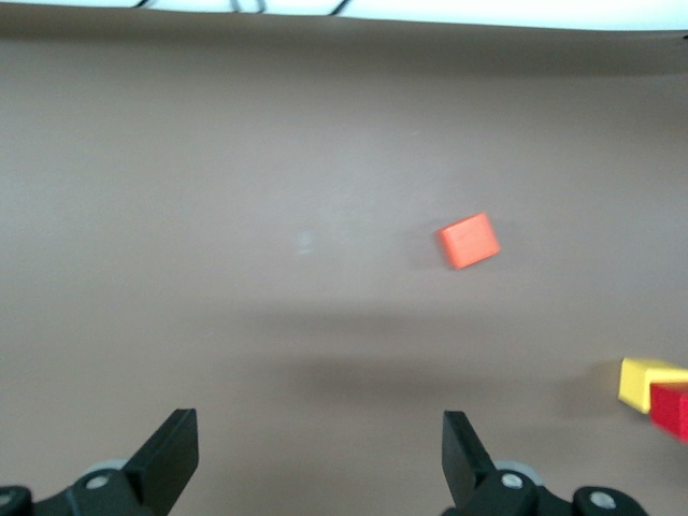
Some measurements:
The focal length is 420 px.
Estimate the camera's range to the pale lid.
pale lid not found
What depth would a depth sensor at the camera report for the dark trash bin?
not in view
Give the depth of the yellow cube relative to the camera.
484 millimeters
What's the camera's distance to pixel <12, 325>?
532 millimeters
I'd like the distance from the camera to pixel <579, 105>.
501 millimeters
